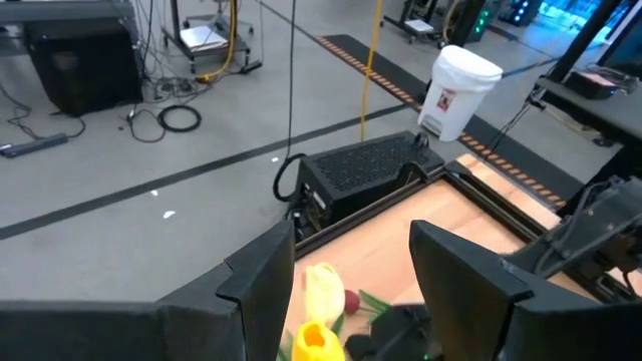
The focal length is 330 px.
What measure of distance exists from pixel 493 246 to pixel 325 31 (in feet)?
13.165

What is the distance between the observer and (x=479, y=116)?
321.6cm

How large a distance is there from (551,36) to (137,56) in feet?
19.068

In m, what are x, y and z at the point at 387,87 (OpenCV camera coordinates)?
(0.651, -0.976, 3.300)

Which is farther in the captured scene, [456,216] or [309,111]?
[309,111]

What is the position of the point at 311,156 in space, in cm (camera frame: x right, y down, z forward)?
(-4.8, -10.5, 128.1)

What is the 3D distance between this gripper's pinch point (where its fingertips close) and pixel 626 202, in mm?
463

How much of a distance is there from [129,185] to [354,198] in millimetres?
1315

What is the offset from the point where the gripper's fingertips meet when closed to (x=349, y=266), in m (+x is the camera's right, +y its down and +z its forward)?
(0.039, 0.138, 0.510)

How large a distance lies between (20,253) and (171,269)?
627 millimetres

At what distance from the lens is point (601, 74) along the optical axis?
3.836 ft

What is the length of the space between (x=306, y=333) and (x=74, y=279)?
159.2 cm

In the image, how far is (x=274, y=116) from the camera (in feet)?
8.337

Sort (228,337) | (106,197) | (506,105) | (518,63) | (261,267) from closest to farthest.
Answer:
1. (228,337)
2. (261,267)
3. (106,197)
4. (506,105)
5. (518,63)

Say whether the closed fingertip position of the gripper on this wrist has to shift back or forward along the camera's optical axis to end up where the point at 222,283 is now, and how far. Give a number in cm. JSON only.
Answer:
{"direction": "back", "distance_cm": 4.4}

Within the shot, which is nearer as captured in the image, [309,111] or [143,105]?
[143,105]

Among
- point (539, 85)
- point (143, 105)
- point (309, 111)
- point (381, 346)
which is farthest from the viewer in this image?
point (309, 111)

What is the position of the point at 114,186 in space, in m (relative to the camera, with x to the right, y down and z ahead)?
(-1.133, 0.013, 1.749)

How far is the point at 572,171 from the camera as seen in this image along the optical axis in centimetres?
279.5

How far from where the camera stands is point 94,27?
1.927m

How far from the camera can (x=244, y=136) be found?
7.503 ft

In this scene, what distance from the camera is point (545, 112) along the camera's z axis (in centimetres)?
362.1

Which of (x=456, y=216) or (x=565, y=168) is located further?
(x=565, y=168)

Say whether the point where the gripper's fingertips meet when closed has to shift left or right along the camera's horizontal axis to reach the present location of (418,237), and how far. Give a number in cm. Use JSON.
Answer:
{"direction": "right", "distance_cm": 1.9}

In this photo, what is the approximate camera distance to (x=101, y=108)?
2193 mm

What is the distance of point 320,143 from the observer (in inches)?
94.57

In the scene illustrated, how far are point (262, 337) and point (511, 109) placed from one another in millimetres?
4054
